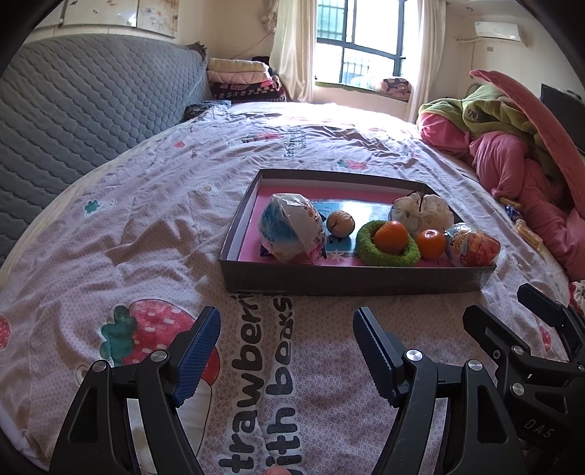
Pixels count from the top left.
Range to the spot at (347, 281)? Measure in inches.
7 inches
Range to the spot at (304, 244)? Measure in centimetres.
16 centimetres
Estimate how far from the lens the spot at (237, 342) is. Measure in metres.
0.16 metres
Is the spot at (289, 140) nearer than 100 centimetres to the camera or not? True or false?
True
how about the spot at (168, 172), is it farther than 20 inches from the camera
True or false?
False
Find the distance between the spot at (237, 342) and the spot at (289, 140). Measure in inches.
21 inches
